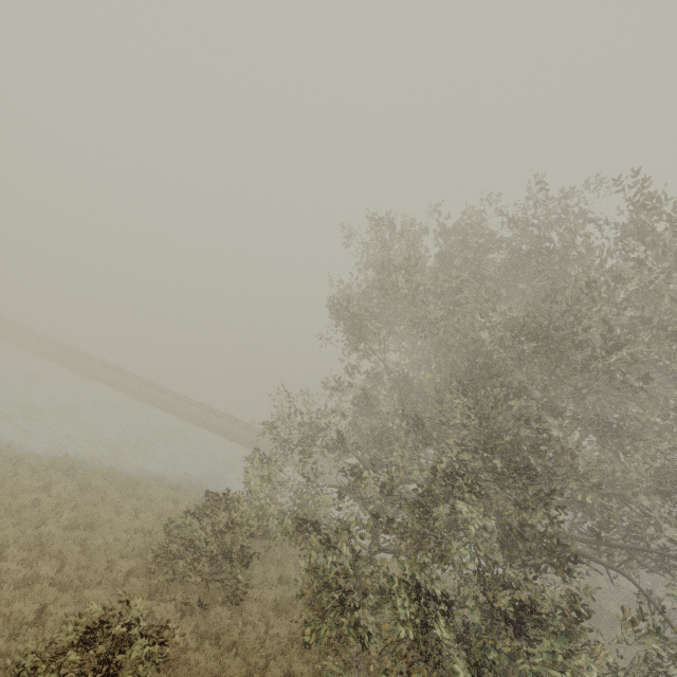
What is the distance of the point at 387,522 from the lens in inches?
303

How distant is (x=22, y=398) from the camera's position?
2000 centimetres

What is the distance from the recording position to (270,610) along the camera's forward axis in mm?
10664

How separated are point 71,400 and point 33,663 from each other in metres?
22.4

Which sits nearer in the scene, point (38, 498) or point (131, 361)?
point (38, 498)

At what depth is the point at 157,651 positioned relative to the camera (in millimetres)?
5809

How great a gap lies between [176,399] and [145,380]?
476 centimetres

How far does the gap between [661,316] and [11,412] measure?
2651 centimetres

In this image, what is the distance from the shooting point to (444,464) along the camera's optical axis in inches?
311

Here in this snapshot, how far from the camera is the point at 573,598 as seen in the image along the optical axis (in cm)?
702

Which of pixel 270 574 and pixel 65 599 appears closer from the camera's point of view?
pixel 65 599

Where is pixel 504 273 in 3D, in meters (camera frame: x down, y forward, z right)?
(-1.88, 9.80, 4.80)

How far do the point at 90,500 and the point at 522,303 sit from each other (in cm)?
1640

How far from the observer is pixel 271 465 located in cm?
1212

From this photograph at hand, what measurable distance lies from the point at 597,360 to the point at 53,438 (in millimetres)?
22020

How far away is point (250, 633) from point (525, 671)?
702cm

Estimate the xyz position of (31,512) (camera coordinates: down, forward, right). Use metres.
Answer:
(5.39, 10.49, -9.52)

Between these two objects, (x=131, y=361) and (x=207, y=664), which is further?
(x=131, y=361)

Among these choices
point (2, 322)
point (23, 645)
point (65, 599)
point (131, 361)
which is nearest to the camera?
point (23, 645)

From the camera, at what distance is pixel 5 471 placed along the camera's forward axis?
11.9 meters

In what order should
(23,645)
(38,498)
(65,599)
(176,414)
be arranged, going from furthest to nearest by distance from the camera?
(176,414) → (38,498) → (65,599) → (23,645)

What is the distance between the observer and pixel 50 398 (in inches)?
856
